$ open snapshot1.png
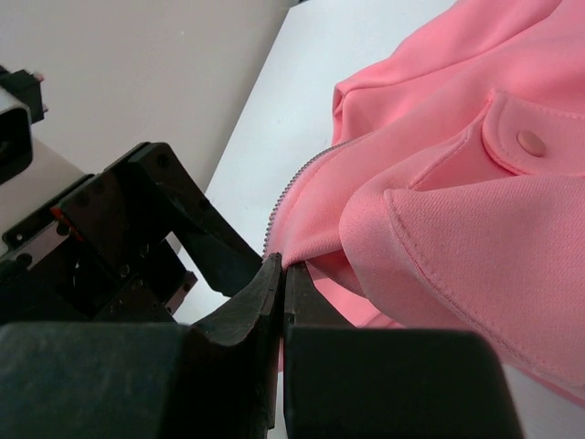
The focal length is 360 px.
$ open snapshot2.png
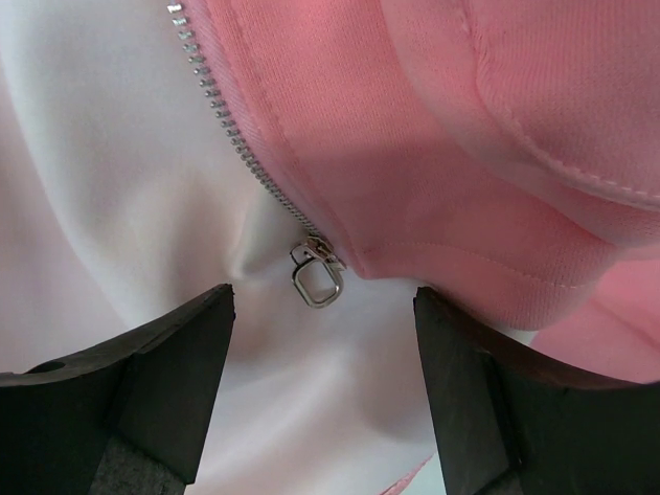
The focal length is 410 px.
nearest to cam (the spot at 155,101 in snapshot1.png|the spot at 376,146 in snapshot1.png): The spot at 376,146 in snapshot1.png
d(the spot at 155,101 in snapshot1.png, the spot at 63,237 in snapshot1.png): 60.8 cm
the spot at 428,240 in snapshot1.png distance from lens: 12.9 cm
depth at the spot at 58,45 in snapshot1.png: 58.3 cm
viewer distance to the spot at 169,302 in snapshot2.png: 16.0 cm
